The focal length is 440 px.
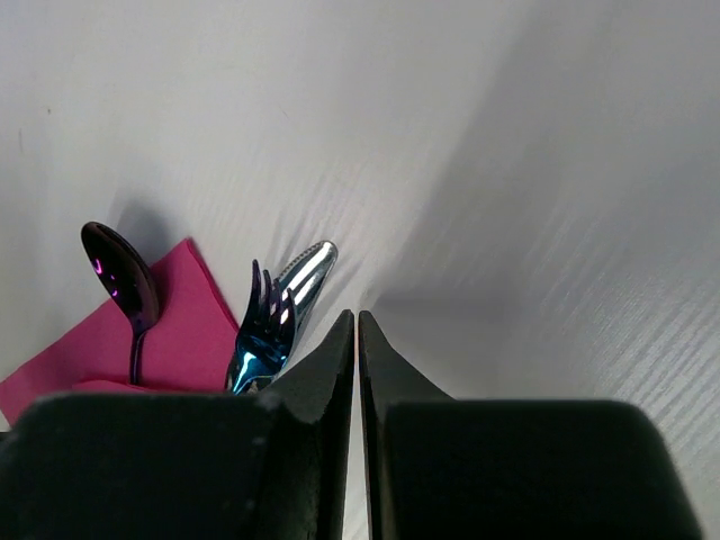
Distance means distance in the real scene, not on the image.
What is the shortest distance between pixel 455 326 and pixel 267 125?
0.10 meters

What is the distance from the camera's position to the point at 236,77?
0.17 meters

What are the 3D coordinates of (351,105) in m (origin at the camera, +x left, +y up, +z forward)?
(0.003, 0.055, 0.148)

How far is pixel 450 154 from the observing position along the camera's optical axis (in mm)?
138

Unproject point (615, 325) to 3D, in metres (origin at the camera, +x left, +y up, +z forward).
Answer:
(-0.074, -0.016, 0.127)

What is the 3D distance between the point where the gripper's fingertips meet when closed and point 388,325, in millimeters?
15

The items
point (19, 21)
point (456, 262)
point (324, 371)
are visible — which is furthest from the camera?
point (19, 21)

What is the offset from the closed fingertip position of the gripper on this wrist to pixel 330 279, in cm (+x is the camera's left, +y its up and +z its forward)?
(0.9, 1.4, 1.4)

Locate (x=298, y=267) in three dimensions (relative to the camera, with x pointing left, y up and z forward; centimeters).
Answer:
(2.4, 0.1, 16.6)

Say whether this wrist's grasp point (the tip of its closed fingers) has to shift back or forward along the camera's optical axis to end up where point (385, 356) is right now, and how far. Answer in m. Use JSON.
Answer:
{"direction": "back", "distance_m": 0.045}

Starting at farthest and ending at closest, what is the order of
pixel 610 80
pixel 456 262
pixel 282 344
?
pixel 282 344, pixel 456 262, pixel 610 80

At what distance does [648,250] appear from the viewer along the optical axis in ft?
0.40

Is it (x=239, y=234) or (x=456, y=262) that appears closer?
(x=456, y=262)

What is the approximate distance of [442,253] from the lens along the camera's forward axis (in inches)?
5.69

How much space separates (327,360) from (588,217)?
0.277 ft

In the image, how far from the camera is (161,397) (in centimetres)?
3.5

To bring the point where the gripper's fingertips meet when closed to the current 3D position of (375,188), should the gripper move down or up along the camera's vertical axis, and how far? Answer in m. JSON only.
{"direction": "up", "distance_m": 0.046}

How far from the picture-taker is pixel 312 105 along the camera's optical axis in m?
0.15

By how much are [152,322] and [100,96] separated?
4.09 inches

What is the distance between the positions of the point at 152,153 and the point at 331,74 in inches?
3.56

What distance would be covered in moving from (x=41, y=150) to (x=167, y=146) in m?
0.09

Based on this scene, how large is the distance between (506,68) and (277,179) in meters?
0.09

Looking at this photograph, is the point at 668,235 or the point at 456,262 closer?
the point at 668,235

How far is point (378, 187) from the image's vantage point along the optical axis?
0.15 meters

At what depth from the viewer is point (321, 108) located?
0.15 meters

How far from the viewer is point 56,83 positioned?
20.5 centimetres

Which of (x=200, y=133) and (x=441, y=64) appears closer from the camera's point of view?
(x=441, y=64)
